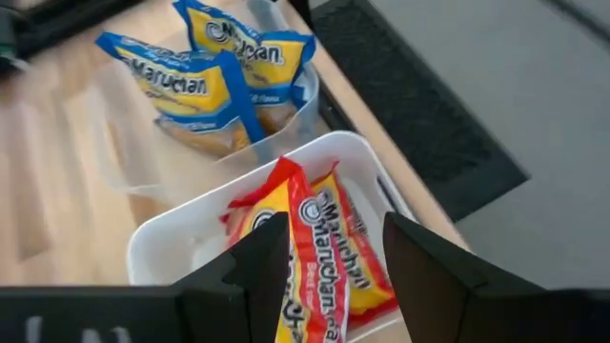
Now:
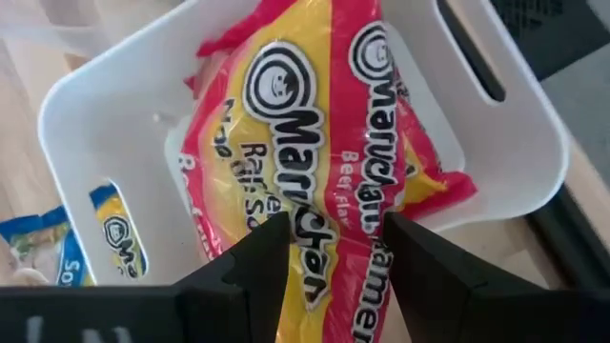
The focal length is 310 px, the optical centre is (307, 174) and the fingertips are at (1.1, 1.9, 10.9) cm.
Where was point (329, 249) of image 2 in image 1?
[303, 328]
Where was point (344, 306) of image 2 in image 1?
out of view
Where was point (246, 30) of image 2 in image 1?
[254, 201]
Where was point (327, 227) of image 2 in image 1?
[302, 313]
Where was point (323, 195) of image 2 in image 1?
[298, 293]
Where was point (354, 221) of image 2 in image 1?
[316, 307]
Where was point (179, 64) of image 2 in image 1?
[217, 210]
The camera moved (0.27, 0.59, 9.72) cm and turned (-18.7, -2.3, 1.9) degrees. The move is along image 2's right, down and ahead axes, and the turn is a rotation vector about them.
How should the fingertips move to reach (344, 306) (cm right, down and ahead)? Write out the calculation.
In image 1: out of view, so can't triangulate
Depth ≈ 9.4 cm
Right of the camera = (x − centre x) × depth / focal length = (344 − 307) × 9.4 / 310 = 1.1 cm
Down from the camera = (y − centre y) × depth / focal length = (306 − 174) × 9.4 / 310 = 4.0 cm
From the fingertips = (right, down, depth) − fingertips = (1.1, 4.0, 9.4) − (1.1, 1.9, 10.9) = (0.0, 2.1, -1.5) cm
Between the fingers? maybe
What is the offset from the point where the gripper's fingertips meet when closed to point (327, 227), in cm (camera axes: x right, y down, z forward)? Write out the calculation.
In image 1: (302, 313)
Lens distortion: small, but the shift is too small to rely on once the turn is undone
Depth ≈ 9.8 cm
Right of the camera = (x − centre x) × depth / focal length = (327 − 307) × 9.8 / 310 = 0.6 cm
Down from the camera = (y − centre y) × depth / focal length = (227 − 174) × 9.8 / 310 = 1.7 cm
From the fingertips = (right, down, depth) − fingertips = (0.6, 1.7, 9.8) − (1.1, 1.9, 10.9) = (-0.5, -0.2, -1.1) cm
Between the fingers? yes
